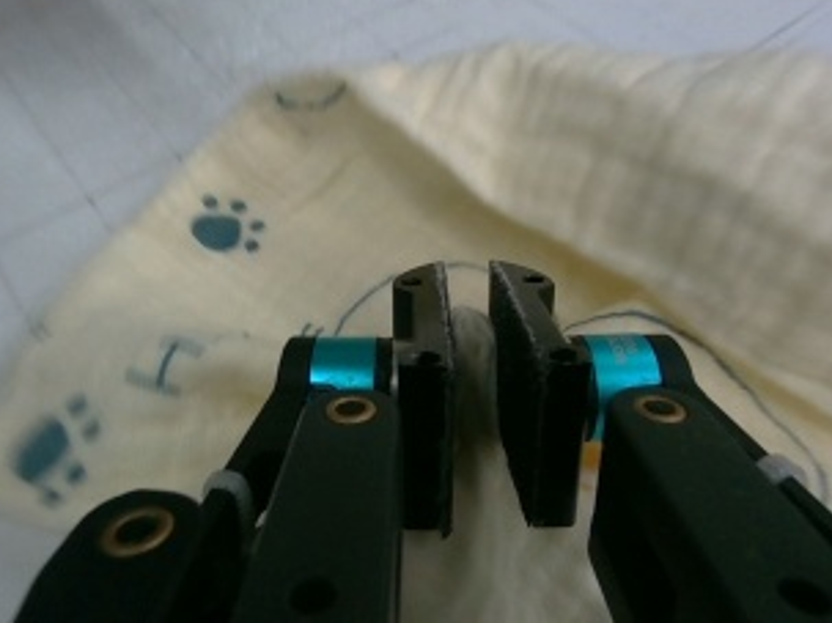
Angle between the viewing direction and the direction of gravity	30 degrees
